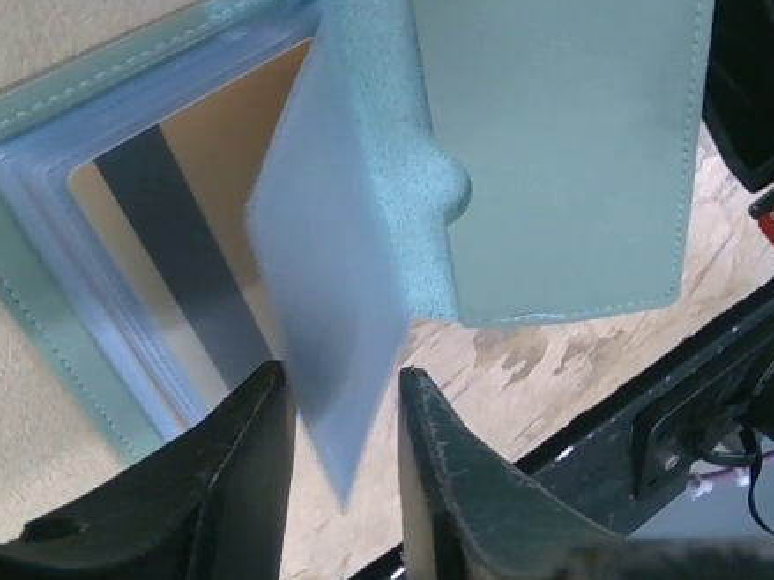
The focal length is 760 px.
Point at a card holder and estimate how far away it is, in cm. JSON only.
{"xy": [469, 196], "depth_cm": 17.9}
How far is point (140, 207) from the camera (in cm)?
15.0
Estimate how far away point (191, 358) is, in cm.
17.7
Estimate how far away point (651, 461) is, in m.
0.377
